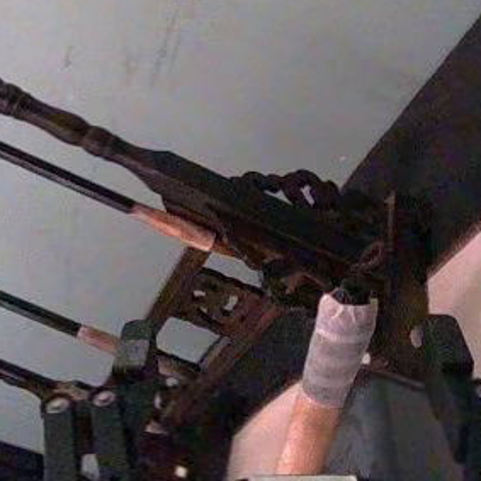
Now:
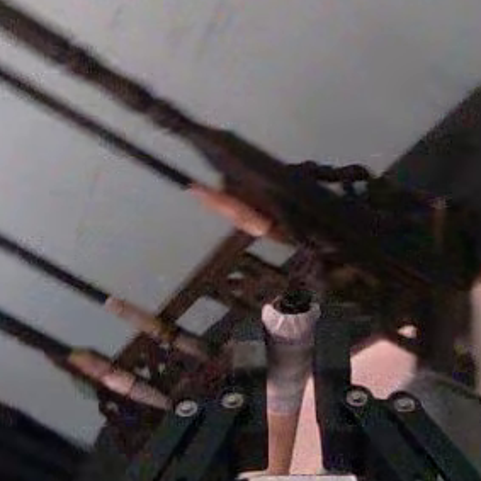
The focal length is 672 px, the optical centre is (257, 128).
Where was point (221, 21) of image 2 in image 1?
[169, 45]
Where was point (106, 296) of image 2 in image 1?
[77, 327]
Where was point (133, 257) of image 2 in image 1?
[120, 288]
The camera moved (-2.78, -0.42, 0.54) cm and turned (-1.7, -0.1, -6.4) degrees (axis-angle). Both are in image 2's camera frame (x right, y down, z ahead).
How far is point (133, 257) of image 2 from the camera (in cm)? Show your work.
Same point in image 1: (120, 288)
Lens distortion: small
With the camera's turn undone = (120, 288) rotated by (1.7, 0.1, 6.4) degrees = (106, 251)
Parallax in x = 106 - 133 = -27 px
Pixels from centre = 106 - 257 = -151 px
Depth = (focal length × move right - pixels from centre × move ahead) / parallax = (672 × (-2.78) - (-151) × 0.54) / (-27) = (-1868.16 - (-81.54)) / (-27) = -1786.62 / (-27) = 66.2 cm
